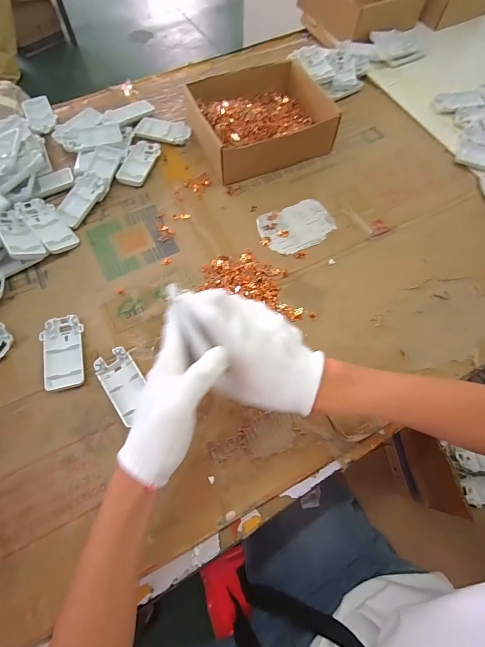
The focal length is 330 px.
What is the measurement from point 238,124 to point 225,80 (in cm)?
10.2

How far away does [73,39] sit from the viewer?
173.1 centimetres

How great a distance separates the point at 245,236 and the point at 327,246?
0.12 m

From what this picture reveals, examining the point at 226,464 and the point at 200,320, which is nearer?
the point at 200,320

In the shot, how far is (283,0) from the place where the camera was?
3.310 feet

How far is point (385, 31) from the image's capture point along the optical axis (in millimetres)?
694

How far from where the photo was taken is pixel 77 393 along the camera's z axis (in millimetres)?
409

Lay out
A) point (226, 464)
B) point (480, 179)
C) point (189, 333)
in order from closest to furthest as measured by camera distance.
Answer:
point (189, 333), point (226, 464), point (480, 179)

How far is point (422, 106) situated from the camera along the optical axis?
627 millimetres

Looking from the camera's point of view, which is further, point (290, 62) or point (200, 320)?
point (290, 62)

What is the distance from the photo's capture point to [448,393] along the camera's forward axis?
33.3 centimetres

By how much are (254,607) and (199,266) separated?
1.580 ft

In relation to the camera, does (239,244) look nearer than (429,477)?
Yes

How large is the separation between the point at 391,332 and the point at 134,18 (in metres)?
2.32

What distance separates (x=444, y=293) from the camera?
1.582 ft

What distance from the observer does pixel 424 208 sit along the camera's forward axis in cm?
53.6

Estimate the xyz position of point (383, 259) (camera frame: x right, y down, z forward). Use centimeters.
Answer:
(21.0, -9.5, 49.8)

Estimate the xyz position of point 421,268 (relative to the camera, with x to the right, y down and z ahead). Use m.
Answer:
(0.267, -0.082, 0.501)

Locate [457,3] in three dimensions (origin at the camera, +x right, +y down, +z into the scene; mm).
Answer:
(445, -662, 692)

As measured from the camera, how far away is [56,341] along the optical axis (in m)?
0.43

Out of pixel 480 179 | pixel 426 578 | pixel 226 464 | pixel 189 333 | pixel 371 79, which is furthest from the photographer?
pixel 371 79

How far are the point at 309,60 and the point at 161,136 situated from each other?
33.8 cm

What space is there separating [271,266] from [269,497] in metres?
0.30
